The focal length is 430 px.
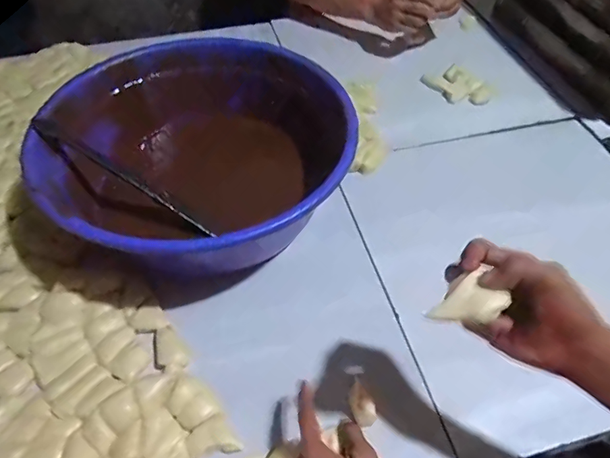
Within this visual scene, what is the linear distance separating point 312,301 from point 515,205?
0.371 meters

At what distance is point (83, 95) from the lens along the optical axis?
2.062 ft

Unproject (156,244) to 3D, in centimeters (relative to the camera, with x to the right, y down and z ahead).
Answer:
(-15.3, 1.6, 44.8)

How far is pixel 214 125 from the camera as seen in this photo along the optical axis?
74.7 centimetres

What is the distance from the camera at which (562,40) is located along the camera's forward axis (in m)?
0.909

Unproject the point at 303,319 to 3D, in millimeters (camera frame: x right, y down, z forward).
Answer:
(-3, 135, 651)

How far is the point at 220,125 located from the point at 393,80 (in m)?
0.610

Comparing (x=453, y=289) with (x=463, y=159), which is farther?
(x=463, y=159)

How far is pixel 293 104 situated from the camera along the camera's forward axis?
718 millimetres

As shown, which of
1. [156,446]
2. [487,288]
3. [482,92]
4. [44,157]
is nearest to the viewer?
[487,288]

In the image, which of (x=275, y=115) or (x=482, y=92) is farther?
(x=482, y=92)

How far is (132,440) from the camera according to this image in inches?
17.72

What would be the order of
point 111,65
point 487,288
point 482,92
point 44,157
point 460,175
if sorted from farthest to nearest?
point 482,92, point 460,175, point 111,65, point 44,157, point 487,288

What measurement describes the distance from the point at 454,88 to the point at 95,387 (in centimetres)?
79.6

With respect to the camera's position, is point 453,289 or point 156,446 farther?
point 156,446

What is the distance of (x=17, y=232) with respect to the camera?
0.625 m

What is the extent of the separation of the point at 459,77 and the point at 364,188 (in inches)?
12.30

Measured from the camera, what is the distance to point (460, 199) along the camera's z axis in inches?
29.50

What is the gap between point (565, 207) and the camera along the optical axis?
27.44 inches

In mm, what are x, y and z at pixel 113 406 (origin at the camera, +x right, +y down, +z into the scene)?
(-202, 187, 457)

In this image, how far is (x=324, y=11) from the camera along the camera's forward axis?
1.031m

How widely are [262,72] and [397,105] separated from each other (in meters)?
0.608

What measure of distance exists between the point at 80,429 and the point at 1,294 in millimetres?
226
